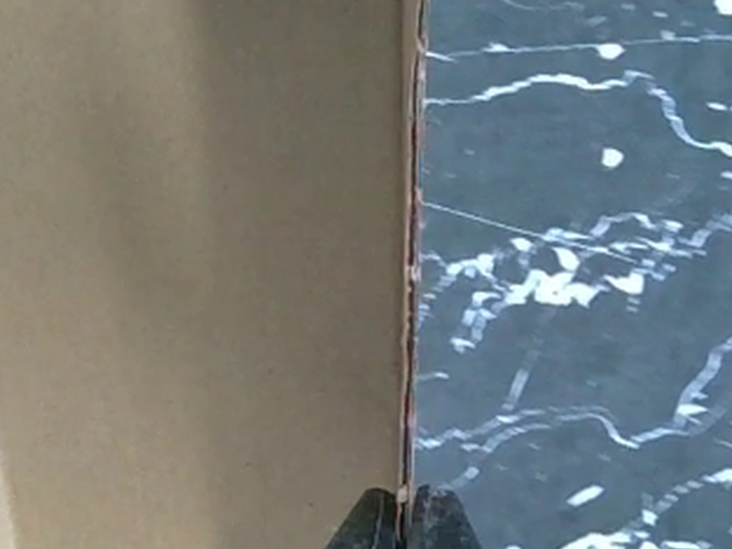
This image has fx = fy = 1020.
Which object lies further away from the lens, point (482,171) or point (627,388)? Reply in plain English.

It's point (627,388).

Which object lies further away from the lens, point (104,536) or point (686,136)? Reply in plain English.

It's point (686,136).

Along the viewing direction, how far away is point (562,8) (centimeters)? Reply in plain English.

Somewhere near 24.1cm.

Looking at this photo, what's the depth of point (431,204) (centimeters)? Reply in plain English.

24.6cm.

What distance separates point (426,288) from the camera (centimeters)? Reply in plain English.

It's 25.3cm away.

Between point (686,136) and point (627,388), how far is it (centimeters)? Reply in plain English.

approx 7.3cm

